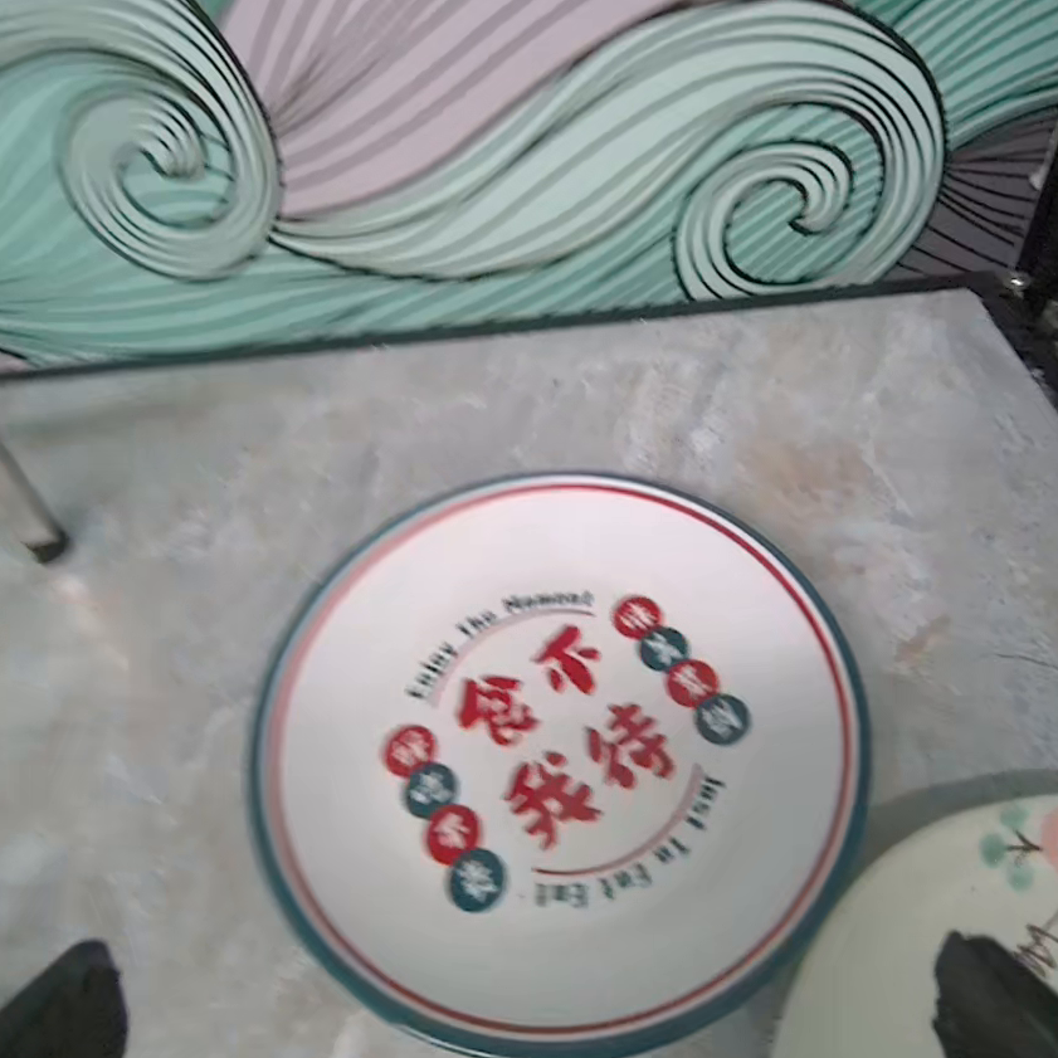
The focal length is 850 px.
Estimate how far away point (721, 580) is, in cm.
31.6
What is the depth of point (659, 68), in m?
0.419
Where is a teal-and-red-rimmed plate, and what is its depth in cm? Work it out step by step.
Pixel: (561, 773)
Endpoints: (342, 982), (774, 550)
Size in the image = √((774 − 342)² + (982 − 550)²) = 611 px
Actual size ≈ 19.3 cm
Depth = focal length × actual size ÷ size in the image = 850 × 19.3 ÷ 611 = 26.8 cm
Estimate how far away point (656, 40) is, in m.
0.411
